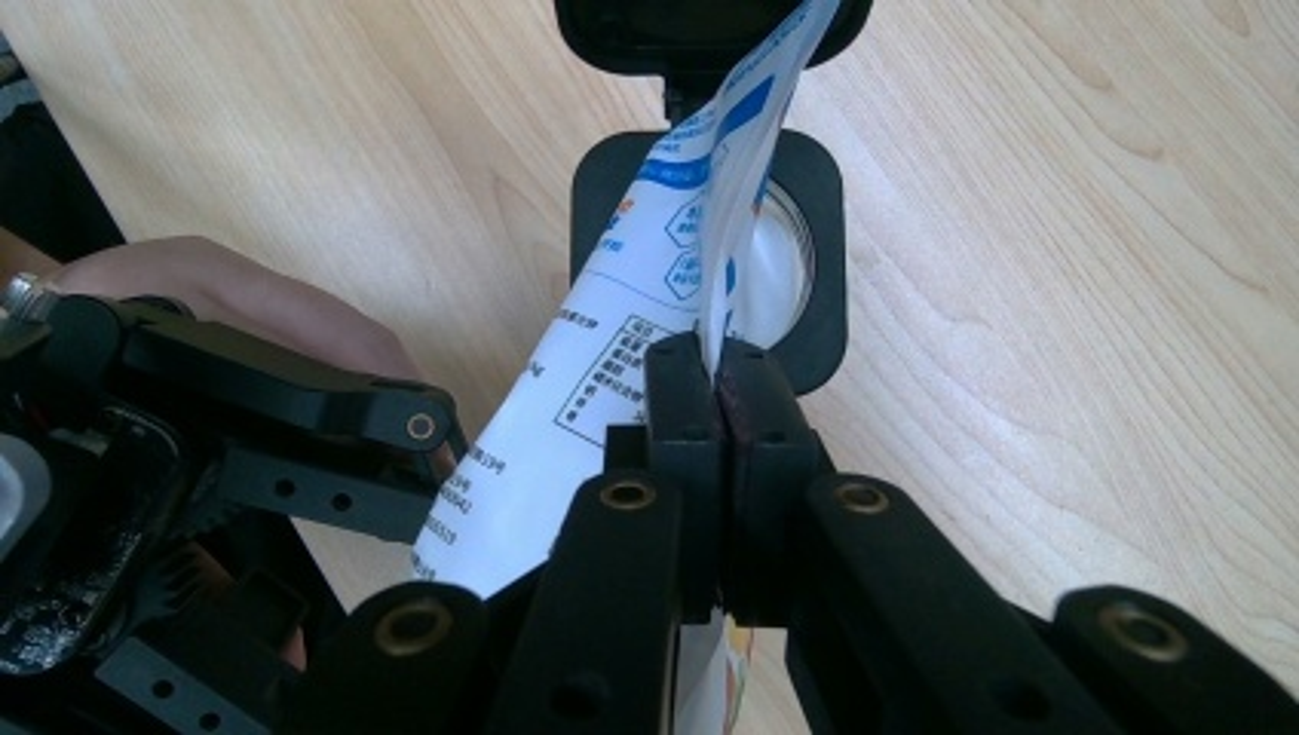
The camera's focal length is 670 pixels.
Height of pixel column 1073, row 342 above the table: 0.0 cm
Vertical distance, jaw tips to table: 14.3 cm
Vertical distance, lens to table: 25.6 cm
